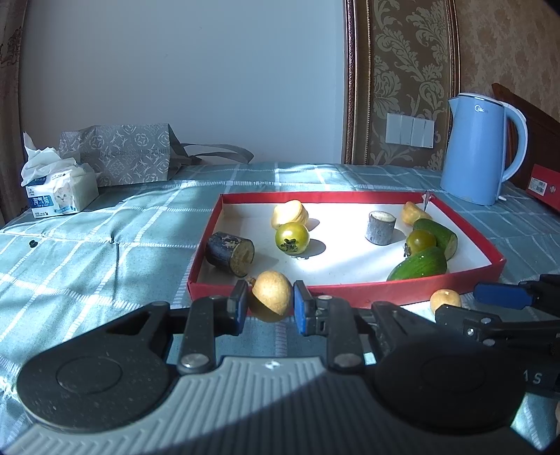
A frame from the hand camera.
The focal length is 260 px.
Compared with the spot at pixel (468, 204), the spot at pixel (399, 41) is farther from the lens by 133 millimetres.
In camera coordinates, the spot at pixel (113, 396) has a depth of 41 millimetres.
The camera is separated from the spot at pixel (380, 427) by 36 millimetres.
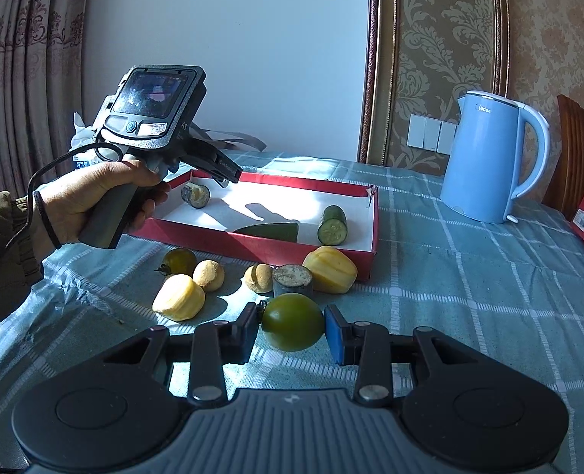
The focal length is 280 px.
Compared with the spot at pixel (480, 167), the spot at pixel (351, 56) is farther from the lens by 269 millimetres.
In camera coordinates, the spot at pixel (146, 117) has a depth of 203 millimetres.
The camera is separated from the spot at pixel (463, 446) by 34 millimetres.
